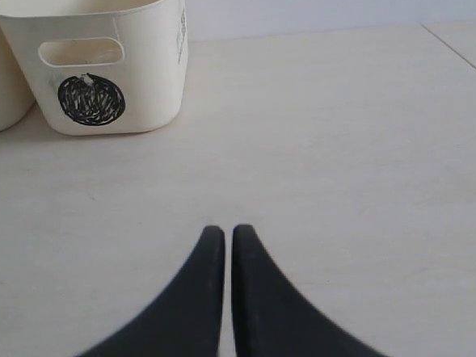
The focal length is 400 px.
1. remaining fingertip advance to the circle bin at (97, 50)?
40.1 centimetres
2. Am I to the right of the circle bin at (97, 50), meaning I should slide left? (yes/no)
yes
